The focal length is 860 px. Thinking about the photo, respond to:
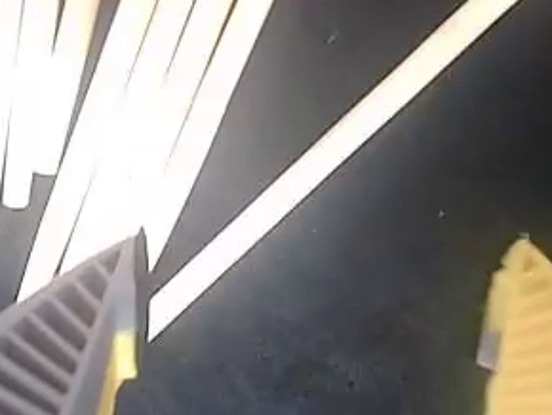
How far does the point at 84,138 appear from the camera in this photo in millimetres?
159

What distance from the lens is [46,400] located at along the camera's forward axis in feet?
0.31

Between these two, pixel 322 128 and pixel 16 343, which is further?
pixel 322 128

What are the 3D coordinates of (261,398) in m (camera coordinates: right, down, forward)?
(-0.003, 0.038, 0.177)

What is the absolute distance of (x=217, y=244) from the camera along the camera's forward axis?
0.17 m

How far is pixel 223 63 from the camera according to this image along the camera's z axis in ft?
0.50

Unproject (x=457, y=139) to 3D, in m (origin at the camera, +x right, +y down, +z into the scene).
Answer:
(0.033, -0.012, 0.158)

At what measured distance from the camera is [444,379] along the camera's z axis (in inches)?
6.84

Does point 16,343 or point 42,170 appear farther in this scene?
point 42,170

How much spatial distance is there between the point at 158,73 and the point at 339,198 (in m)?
0.04

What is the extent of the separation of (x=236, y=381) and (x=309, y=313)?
0.02 meters

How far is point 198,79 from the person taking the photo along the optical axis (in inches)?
6.07

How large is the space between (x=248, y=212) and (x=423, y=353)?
4.4 cm

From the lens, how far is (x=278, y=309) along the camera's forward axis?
6.71 inches

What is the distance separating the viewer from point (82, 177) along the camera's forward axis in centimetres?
16.2

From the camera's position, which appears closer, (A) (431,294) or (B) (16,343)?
(B) (16,343)

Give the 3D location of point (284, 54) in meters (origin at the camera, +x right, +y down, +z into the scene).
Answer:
(0.002, -0.028, 0.154)

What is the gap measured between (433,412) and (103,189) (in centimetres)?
7.8

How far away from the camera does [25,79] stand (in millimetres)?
155

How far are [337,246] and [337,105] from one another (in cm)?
2.7

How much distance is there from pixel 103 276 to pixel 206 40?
0.173ft
